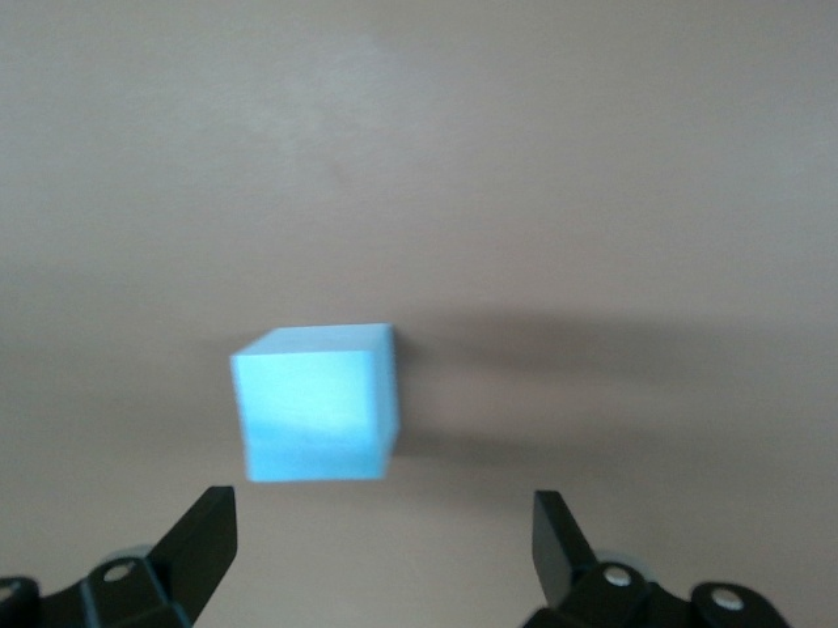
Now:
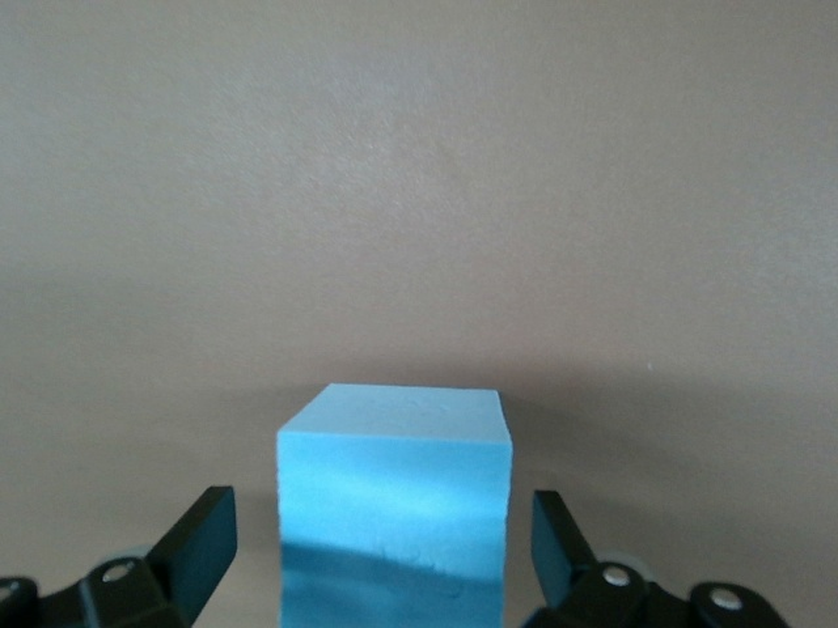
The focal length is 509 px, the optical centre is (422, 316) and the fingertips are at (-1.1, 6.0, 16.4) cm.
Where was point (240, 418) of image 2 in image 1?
[217, 357]
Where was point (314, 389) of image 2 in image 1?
[264, 331]
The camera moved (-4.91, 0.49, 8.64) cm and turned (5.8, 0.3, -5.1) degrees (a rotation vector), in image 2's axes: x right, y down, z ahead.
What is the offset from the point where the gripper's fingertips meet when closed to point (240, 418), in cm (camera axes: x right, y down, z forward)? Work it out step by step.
In image 1: (217, 357)
Lens distortion: small
Without the rotation = (217, 357) rotated by (-5.8, -0.3, 5.1) degrees = (206, 391)
Shift in x = 206 - 240 = -34 px
Pixels from centre = 206 - 422 = -216 px
Depth = (focal length · move right - pixels from centre · move ahead) / shift = (509 · (-4.91) - (-216) · 8.64) / (-34) = (-2499.19 - (-1866.24)) / (-34) = -632.95 / (-34) = 18.6 cm
Right of the camera = (x - centre x) · depth / focal length = (240 - 422) · 18.6 / 509 = -6.7 cm
Down from the camera = (y - centre y) · depth / focal length = (418 - 316) · 18.6 / 509 = 3.7 cm
Offset = (right, down, depth) - fingertips = (-6.7, 3.7, 18.6) - (-1.1, 6.0, 16.4) = (-5.6, -2.3, 2.2) cm
If I closed now, would that point be between the fingertips? no
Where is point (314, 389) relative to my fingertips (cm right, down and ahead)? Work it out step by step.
In image 1: (264, 331)
Lens distortion: small
Without the rotation = (264, 331) rotated by (-5.8, -0.3, 5.1) degrees = (257, 368)
Shift in x = 257 - 314 = -57 px
Pixels from centre = 257 - 422 = -165 px
Depth = (focal length · move right - pixels from centre · move ahead) / shift = (509 · (-4.91) - (-165) · 8.64) / (-57) = (-2499.19 - (-1425.6)) / (-57) = -1073.59 / (-57) = 18.8 cm
Right of the camera = (x - centre x) · depth / focal length = (314 - 422) · 18.8 / 509 = -4.0 cm
Down from the camera = (y - centre y) · depth / focal length = (389 - 316) · 18.8 / 509 = 2.7 cm
Offset = (right, down, depth) - fingertips = (-4.0, 2.7, 18.8) - (-1.1, 6.0, 16.4) = (-2.9, -3.3, 2.4) cm
If I closed now, would that point be between the fingertips? no
